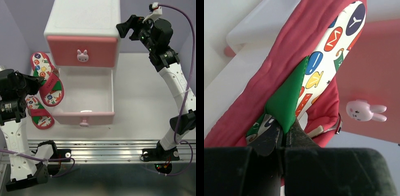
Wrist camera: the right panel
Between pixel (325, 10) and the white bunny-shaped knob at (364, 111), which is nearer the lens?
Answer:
Pixel (325, 10).
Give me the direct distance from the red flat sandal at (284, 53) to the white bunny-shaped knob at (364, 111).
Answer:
22.6 cm.
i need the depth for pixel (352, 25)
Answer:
13.1 cm.
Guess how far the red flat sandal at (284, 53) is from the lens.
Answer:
11.8 cm.
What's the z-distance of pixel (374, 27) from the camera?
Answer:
20.1 cm.
